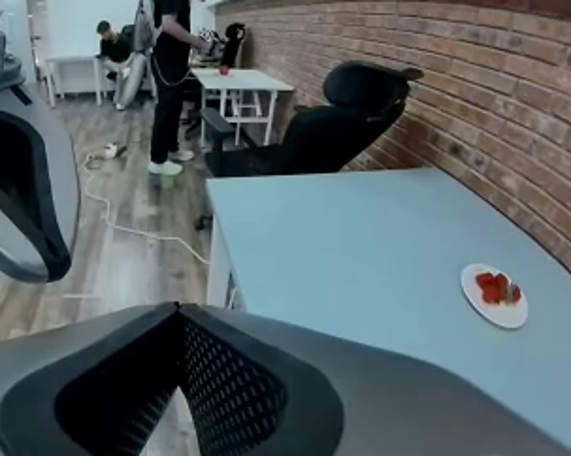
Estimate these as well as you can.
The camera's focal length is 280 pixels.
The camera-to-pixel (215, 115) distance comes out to 1.1 m.
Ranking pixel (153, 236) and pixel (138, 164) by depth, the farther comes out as pixel (138, 164).
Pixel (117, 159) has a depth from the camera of 2.0 m.
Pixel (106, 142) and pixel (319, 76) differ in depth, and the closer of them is pixel (319, 76).
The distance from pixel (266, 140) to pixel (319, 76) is 0.6 m.
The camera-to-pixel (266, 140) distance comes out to 2.0 m.
